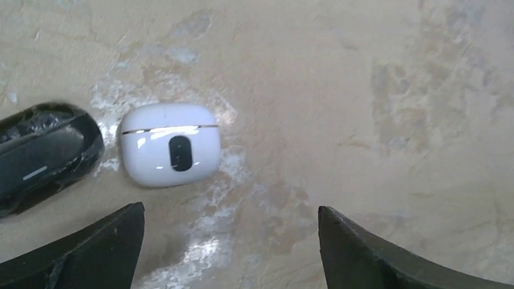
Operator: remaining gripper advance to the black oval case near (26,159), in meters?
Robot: Approximately 0.013 m.
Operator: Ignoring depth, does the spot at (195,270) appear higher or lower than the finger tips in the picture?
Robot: In the picture, the spot at (195,270) appears lower than the finger tips.
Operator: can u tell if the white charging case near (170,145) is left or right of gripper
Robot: Going by the photo, left.
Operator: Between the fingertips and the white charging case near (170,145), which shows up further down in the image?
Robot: In the image, the fingertips appear further down.
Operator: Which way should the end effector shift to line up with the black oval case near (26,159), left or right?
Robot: Should be left.
